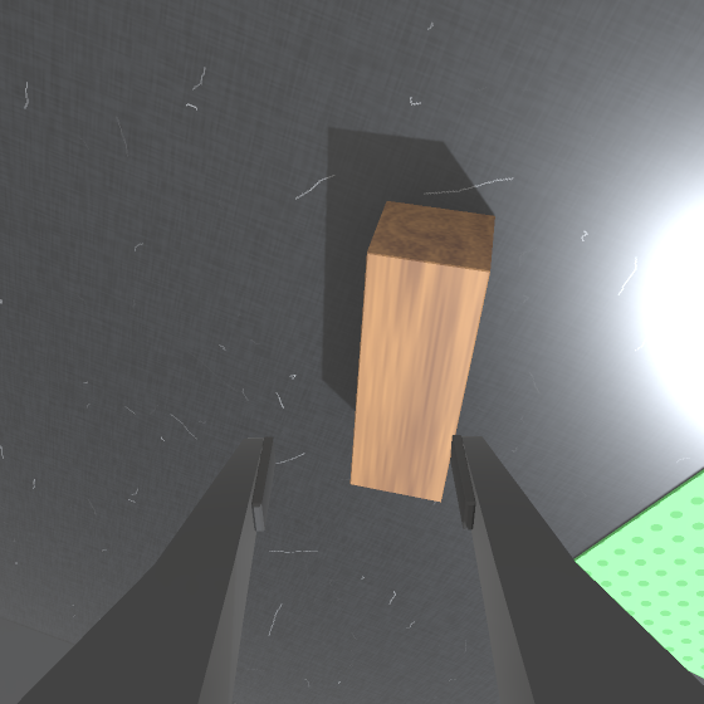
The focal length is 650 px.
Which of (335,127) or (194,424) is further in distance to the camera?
(194,424)

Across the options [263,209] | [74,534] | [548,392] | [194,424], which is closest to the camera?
[263,209]

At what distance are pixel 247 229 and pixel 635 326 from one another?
149 millimetres

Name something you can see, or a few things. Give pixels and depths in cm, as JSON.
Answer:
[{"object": "block", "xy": [418, 343], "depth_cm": 21.8}]

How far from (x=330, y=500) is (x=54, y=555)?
0.219m

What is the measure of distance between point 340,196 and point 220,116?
0.049 meters

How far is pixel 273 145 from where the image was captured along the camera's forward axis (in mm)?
225

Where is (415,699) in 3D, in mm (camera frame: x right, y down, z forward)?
(44, 242, 456)

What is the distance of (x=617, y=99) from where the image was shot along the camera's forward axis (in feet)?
0.637

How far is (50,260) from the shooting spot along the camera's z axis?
27.9 centimetres

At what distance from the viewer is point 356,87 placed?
208mm

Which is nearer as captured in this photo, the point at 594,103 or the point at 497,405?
the point at 594,103

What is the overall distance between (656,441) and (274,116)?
7.79 inches

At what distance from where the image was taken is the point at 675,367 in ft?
0.809

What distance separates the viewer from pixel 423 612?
387mm

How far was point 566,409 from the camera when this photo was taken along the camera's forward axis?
0.885 feet

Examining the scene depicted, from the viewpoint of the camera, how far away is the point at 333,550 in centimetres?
36.6

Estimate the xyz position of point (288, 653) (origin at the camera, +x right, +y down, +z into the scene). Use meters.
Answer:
(-0.044, 0.209, 0.453)
